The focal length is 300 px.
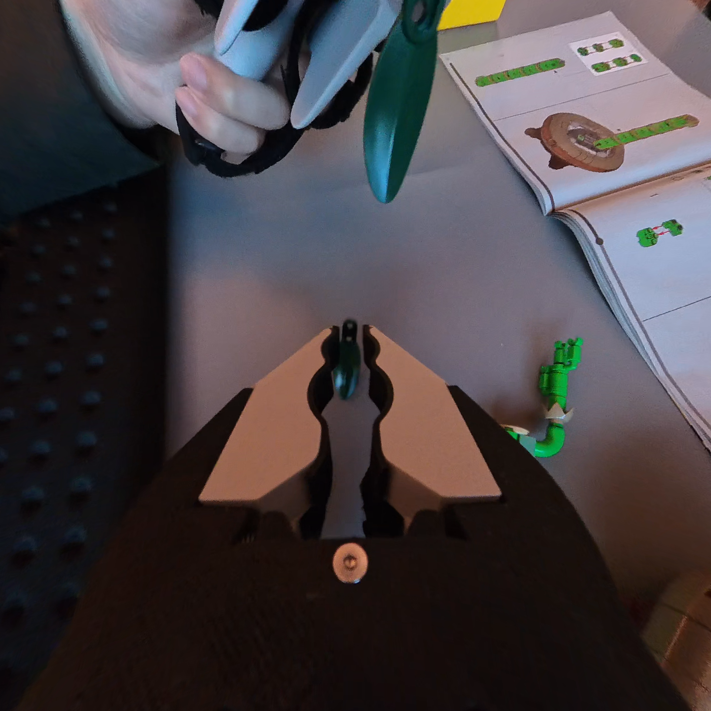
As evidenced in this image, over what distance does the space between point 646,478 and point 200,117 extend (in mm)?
288

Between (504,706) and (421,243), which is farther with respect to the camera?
(421,243)

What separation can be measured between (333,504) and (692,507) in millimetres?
184

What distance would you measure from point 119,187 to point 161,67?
3.85 inches

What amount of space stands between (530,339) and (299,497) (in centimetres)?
17.4

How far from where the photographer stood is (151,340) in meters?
0.178

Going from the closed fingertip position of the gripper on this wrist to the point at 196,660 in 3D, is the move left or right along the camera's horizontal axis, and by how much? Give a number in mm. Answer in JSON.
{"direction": "left", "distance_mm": 20}

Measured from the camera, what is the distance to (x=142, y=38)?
5.25 inches

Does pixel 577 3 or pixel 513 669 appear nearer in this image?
pixel 513 669

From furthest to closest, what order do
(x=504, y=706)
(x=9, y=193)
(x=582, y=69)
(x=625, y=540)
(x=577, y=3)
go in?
1. (x=577, y=3)
2. (x=582, y=69)
3. (x=9, y=193)
4. (x=625, y=540)
5. (x=504, y=706)

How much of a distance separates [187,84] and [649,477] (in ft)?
0.974

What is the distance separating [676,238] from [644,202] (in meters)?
0.030

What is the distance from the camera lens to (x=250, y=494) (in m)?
0.065

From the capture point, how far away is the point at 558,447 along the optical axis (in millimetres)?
152

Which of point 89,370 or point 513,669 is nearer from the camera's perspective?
point 513,669

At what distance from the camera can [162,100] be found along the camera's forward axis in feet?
0.516

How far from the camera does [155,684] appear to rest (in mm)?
38

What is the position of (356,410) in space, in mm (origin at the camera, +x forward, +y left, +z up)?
(175, -1, -32)

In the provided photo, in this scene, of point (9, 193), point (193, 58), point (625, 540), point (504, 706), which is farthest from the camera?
point (9, 193)

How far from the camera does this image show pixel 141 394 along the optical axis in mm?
165

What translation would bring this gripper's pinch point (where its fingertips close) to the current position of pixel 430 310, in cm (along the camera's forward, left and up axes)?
(4.1, -5.0, 1.6)

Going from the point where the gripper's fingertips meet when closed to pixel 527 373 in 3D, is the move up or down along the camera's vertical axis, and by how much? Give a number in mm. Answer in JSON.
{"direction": "down", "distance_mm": 24}

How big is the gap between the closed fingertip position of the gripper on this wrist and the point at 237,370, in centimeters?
8.1

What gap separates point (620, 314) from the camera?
18.6 centimetres

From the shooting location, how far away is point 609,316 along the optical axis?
189mm

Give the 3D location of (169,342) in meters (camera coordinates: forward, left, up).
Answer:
(0.191, 0.119, 0.008)

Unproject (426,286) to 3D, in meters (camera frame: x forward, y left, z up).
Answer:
(0.199, -0.047, 0.046)
